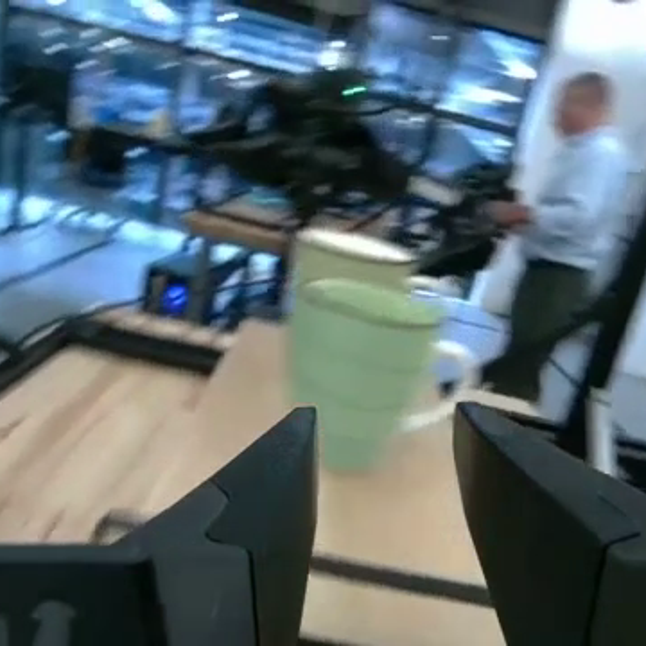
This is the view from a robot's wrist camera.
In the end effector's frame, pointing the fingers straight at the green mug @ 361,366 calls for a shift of 0.007 metres to the right and 0.079 metres down.
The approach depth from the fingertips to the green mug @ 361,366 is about 0.210 metres.
